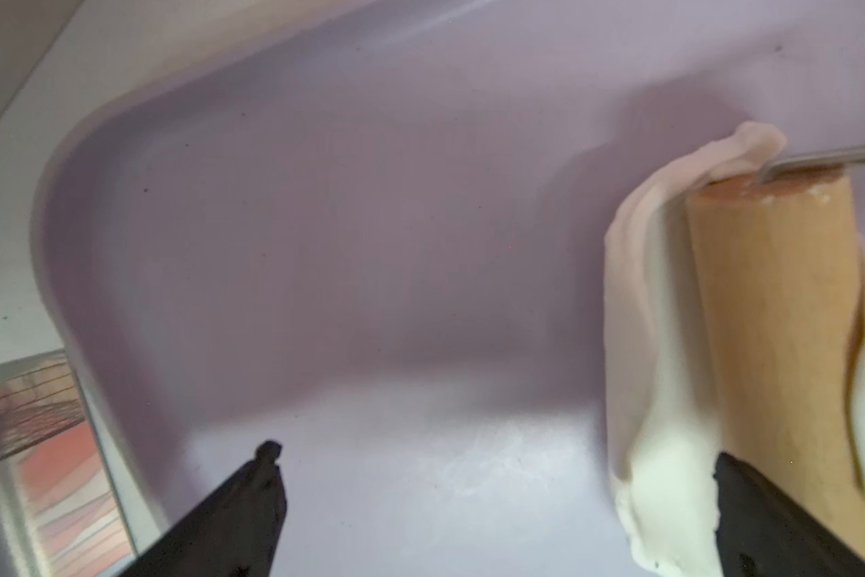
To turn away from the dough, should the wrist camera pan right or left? left
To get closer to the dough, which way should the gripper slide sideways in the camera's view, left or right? right
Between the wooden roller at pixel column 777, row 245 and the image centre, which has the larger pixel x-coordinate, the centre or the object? the object
